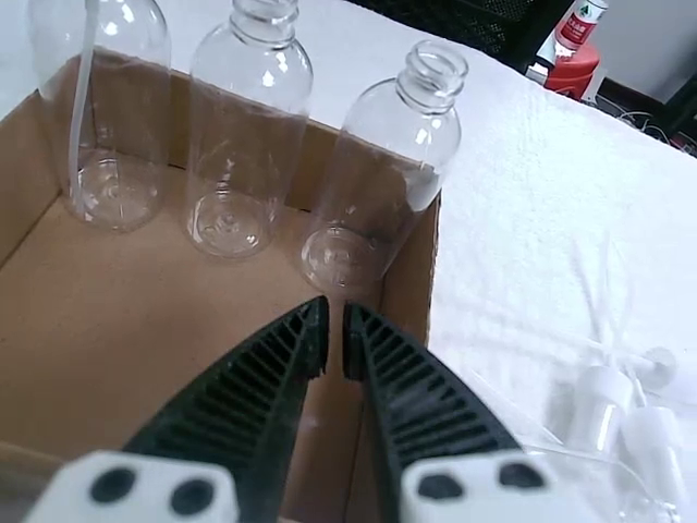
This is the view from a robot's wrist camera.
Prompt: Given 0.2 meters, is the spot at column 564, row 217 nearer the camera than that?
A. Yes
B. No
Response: B

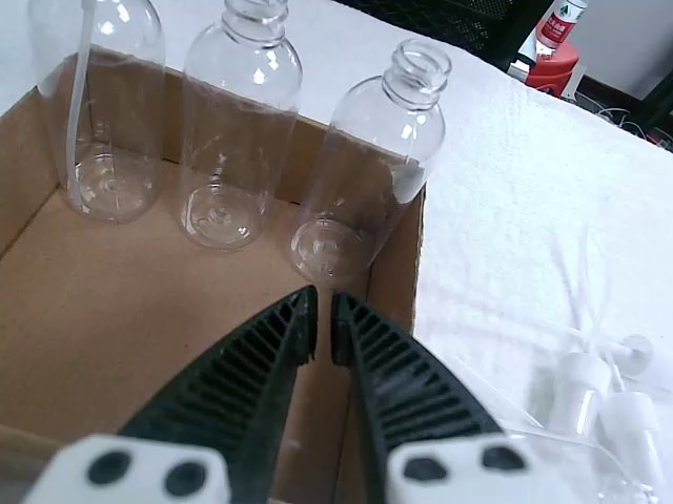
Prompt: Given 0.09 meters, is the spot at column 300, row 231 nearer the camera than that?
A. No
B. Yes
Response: A

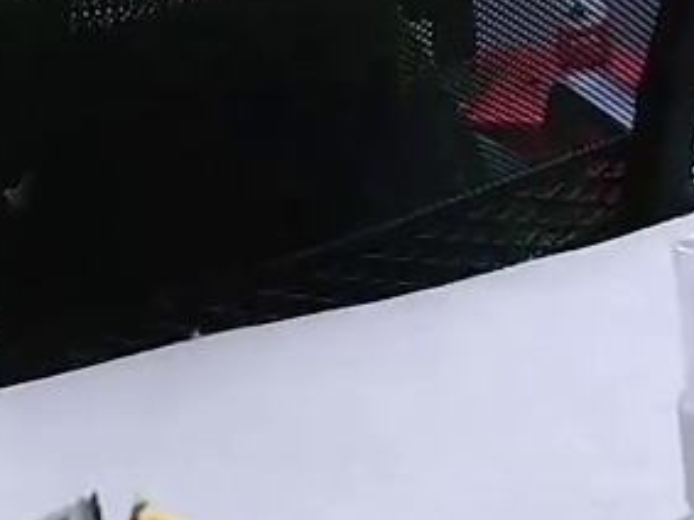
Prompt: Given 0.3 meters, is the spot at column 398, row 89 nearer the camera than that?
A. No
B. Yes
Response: A

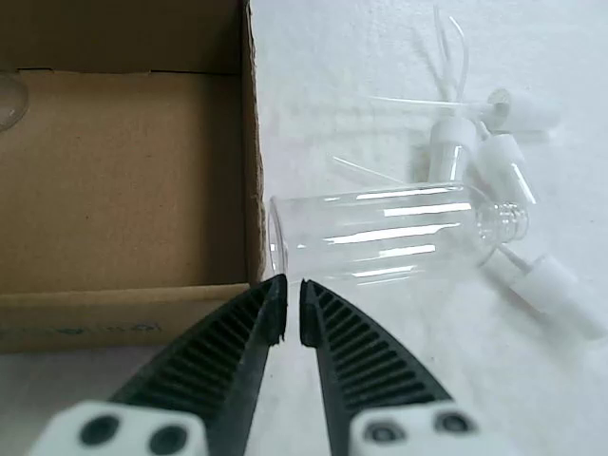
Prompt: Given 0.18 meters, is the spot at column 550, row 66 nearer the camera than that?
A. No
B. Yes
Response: A

